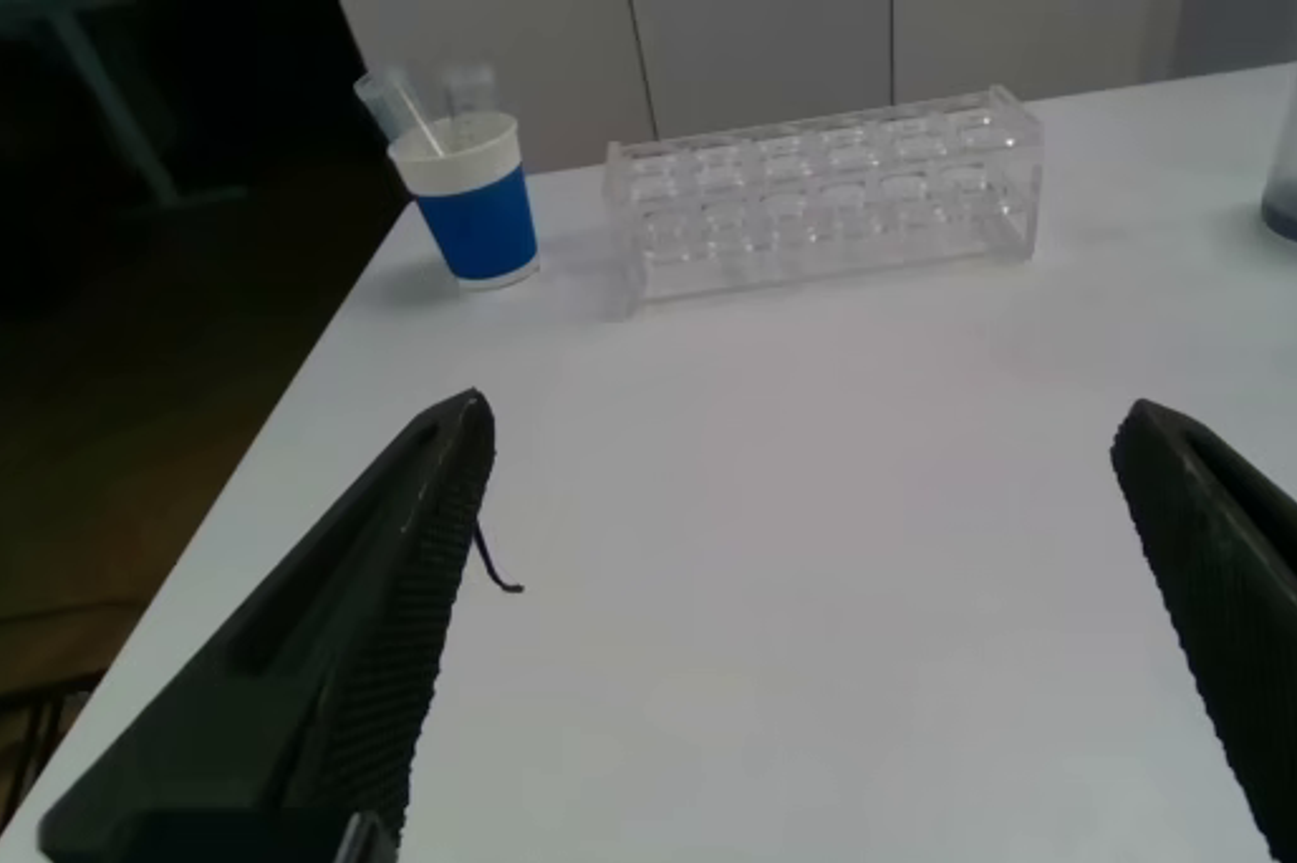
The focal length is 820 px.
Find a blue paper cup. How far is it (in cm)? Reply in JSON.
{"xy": [465, 185], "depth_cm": 47.9}
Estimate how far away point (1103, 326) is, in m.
0.408
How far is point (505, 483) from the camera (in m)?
0.381
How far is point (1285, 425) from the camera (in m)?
0.340
